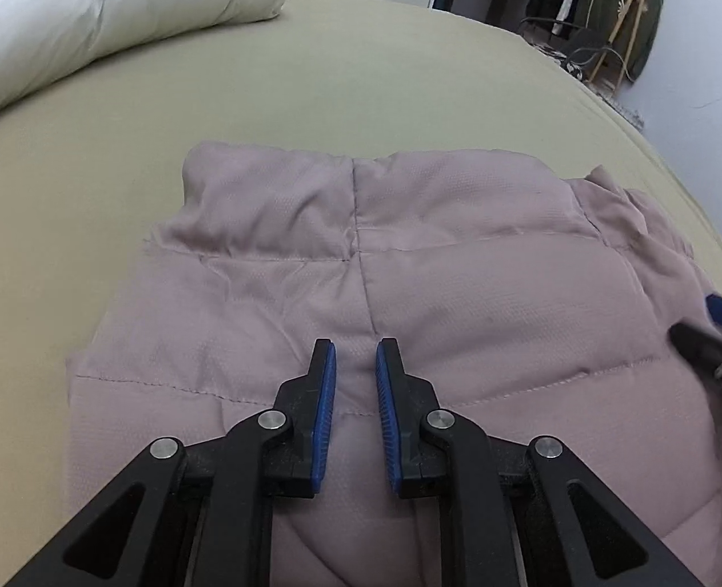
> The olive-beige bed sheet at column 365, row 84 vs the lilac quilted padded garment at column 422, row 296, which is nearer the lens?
the lilac quilted padded garment
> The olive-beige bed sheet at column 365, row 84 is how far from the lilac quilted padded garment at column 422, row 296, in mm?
359 mm
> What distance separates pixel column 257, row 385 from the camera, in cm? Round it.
13 cm
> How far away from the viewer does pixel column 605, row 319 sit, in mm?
155 mm
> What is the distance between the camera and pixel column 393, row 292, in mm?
161 mm
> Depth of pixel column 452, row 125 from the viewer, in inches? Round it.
15 in
